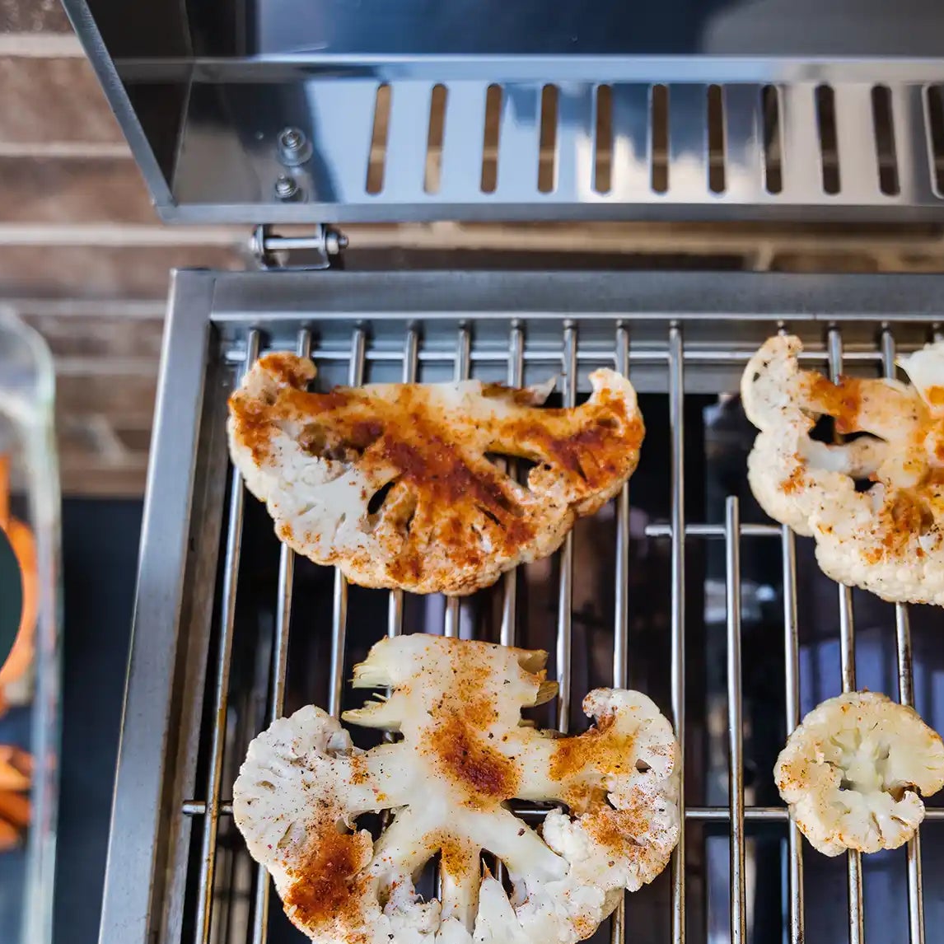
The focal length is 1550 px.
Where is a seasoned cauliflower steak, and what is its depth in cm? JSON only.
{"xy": [458, 815], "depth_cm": 56.2}
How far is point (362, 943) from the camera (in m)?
0.546
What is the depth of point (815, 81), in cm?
63.6
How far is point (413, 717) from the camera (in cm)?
57.2
